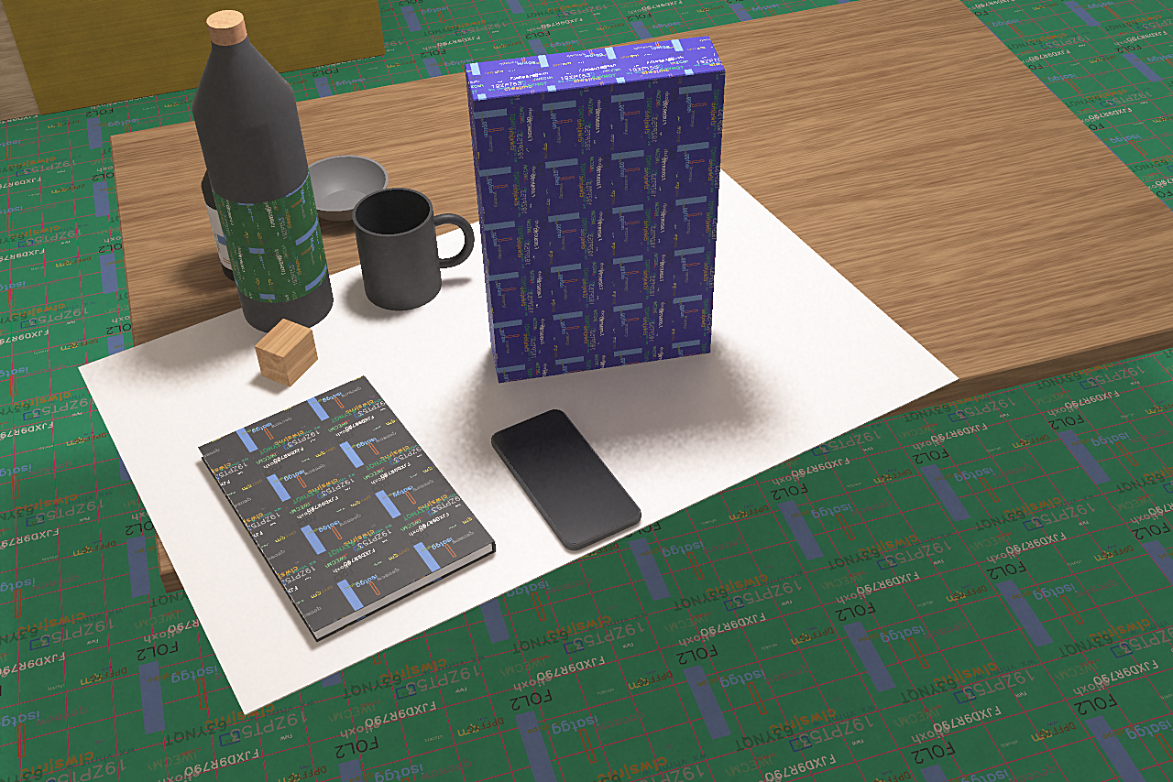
Does the book measure wider than 0.08 meters across? Yes
Ignore everything else; how wide is the box located at (597, 203) (meters)? A rough figure will do. Number only. 0.2
